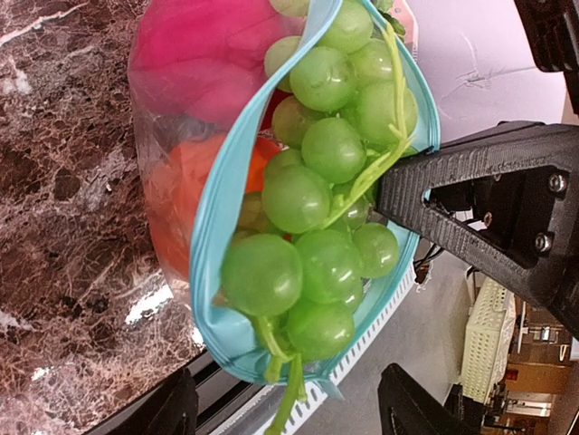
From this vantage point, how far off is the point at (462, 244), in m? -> 0.091 metres
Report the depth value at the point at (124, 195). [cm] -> 16.1 centimetres
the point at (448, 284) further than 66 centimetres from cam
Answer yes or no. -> no
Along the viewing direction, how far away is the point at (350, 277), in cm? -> 7.6 centimetres
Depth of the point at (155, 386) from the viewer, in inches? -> 6.4 inches
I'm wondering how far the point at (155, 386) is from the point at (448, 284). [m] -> 0.531 metres
